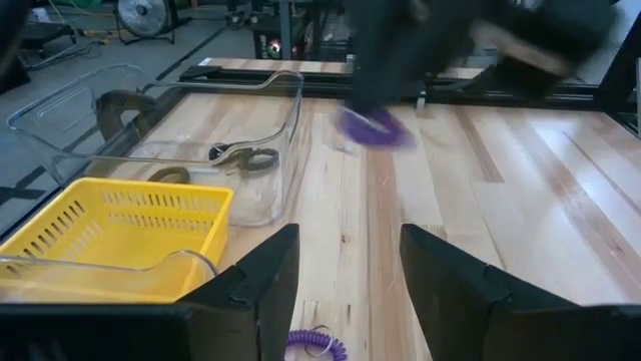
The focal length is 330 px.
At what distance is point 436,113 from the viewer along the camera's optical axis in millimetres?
537

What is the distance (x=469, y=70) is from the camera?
0.61 m

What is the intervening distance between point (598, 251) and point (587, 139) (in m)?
0.24

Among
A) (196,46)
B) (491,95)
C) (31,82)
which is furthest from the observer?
(196,46)

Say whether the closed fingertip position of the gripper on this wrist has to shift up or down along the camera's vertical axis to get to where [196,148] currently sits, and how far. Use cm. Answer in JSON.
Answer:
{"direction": "up", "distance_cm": 6.7}

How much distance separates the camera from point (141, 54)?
332.6cm

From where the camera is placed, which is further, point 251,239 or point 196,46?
point 196,46

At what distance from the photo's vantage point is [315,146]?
18.12 inches

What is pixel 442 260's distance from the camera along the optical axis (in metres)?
0.08

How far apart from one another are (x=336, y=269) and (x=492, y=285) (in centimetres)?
24.1

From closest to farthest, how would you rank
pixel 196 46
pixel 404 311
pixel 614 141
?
pixel 404 311 → pixel 614 141 → pixel 196 46

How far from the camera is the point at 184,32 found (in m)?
3.92

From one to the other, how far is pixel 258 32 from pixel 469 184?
237.9cm

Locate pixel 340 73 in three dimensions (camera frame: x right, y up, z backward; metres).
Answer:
(0.033, 0.209, -0.618)

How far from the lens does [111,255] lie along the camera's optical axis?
303 millimetres

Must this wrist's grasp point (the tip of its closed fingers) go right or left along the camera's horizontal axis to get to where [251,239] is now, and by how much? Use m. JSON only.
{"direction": "left", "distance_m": 0.081}

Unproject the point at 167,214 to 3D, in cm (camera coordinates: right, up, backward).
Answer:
(-15.1, -3.0, -31.4)

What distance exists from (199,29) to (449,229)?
4.46 m

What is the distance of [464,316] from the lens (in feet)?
0.22

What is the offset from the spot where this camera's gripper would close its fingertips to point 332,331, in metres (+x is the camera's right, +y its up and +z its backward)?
(-0.003, -0.097, -0.143)

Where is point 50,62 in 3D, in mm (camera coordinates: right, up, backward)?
(-2660, 1178, -3135)

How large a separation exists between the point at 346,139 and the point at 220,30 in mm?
4114

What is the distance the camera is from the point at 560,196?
0.38 m

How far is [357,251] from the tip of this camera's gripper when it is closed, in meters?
0.21

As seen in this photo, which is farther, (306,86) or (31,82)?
(31,82)

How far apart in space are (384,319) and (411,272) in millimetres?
186

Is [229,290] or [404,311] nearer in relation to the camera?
[229,290]
